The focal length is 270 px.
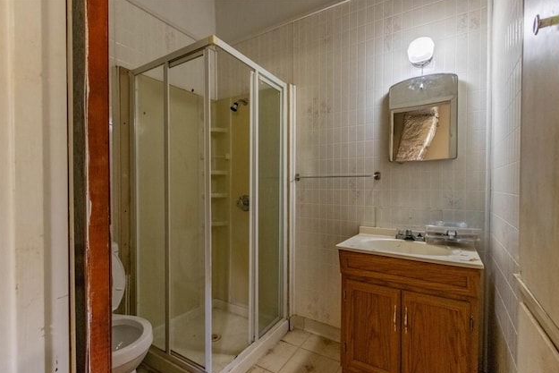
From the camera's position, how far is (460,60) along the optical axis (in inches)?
60.6

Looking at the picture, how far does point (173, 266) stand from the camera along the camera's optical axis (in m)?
1.85

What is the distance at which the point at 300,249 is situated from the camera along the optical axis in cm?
210

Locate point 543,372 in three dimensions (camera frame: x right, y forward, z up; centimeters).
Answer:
(57, 57, -40)

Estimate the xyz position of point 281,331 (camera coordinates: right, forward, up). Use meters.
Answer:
(0.01, 1.98, -1.07)

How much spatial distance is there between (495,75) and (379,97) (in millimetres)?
591

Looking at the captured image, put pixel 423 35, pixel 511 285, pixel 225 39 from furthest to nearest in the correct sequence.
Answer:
1. pixel 225 39
2. pixel 423 35
3. pixel 511 285

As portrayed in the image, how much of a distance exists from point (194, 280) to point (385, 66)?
188 centimetres

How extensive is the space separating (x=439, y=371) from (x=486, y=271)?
0.61 m

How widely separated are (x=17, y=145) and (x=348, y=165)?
177cm

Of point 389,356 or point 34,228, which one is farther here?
point 389,356

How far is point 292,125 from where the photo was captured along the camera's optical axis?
2.09 m

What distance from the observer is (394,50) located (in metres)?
1.71

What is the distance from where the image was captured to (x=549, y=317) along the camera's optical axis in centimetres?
55

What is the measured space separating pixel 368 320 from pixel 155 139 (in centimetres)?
172

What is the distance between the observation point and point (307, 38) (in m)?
2.04

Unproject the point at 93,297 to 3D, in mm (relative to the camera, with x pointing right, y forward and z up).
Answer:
(-250, 361, -149)

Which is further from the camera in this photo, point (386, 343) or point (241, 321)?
point (241, 321)

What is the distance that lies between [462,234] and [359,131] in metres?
0.87

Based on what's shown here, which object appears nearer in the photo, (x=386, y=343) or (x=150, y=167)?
(x=386, y=343)

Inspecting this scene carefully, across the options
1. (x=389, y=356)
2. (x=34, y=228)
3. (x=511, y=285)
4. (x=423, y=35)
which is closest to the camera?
(x=34, y=228)

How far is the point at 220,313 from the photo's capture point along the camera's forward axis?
2.06 meters

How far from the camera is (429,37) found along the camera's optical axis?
5.29 ft
